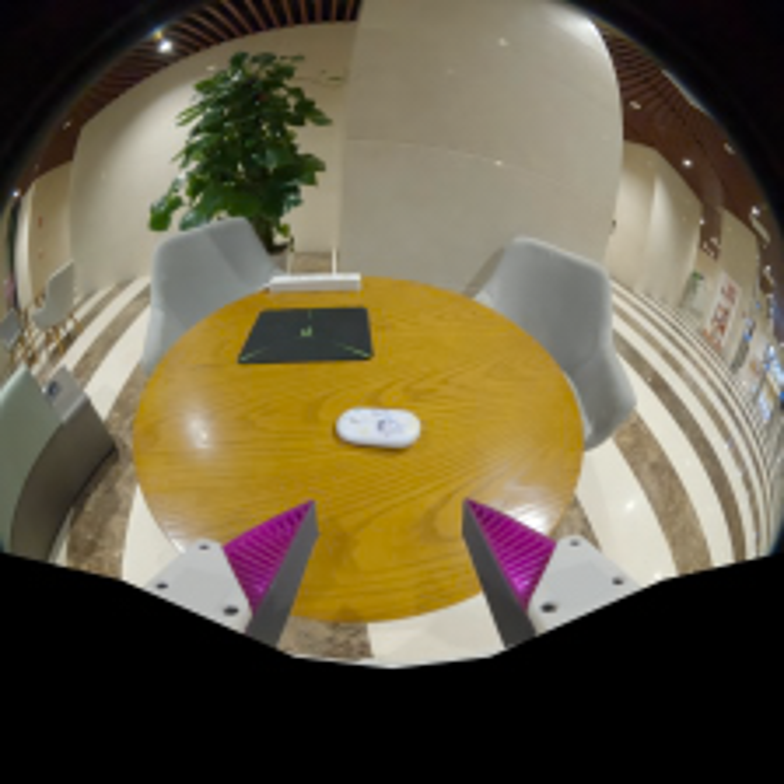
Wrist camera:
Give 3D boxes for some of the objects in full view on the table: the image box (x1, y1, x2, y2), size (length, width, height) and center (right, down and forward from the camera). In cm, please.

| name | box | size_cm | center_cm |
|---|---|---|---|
| white oval device | [336, 406, 420, 448] | [10.4, 5.1, 2.5] | [-1.8, 4.9, 39.9] |

